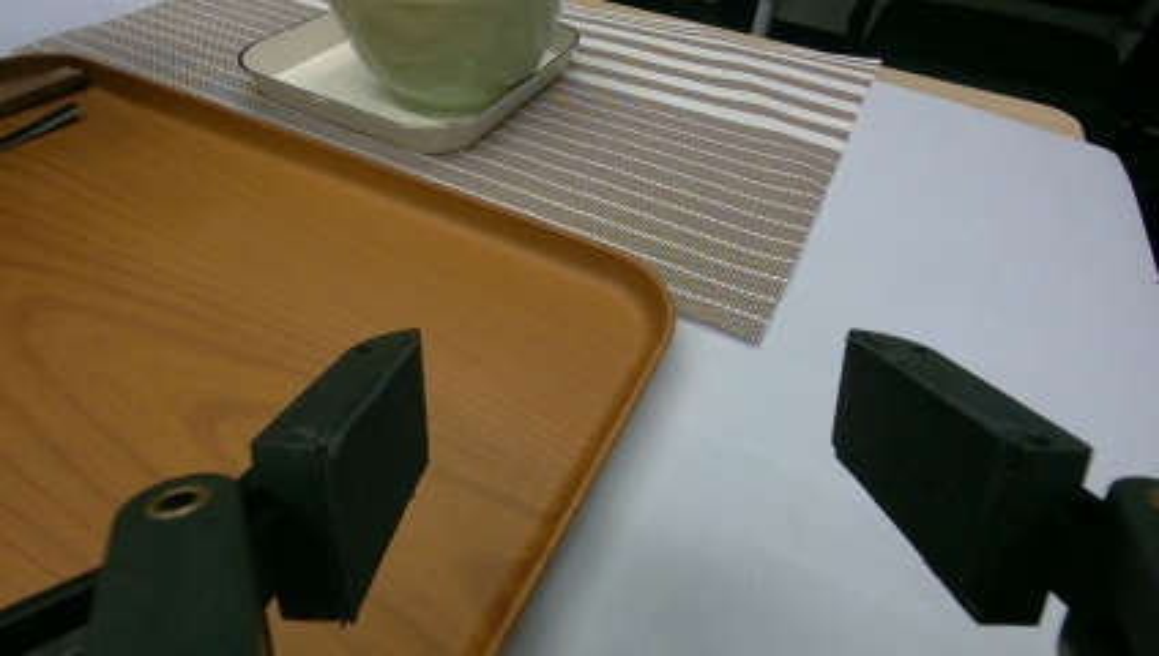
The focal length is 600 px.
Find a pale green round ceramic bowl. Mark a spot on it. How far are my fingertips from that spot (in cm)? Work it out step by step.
Where the fingertips would meet: at (625, 361), depth ~ 11.2 cm
Pale green round ceramic bowl: at (449, 50), depth ~ 27.0 cm
Forward = object depth - fingertip depth = 27.0 - 11.2 = 15.8 cm
Right of the fingertips ~ -6.8 cm
Down from the fingertips ~ -13.3 cm
Total distance = sqrt(forward**2 + right**2 + down**2) = sqrt(15.8**2 + (-6.8)**2 + (-13.3)**2) = 21.7 cm
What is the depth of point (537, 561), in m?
0.154
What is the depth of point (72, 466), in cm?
16.5
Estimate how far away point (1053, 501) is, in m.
0.066
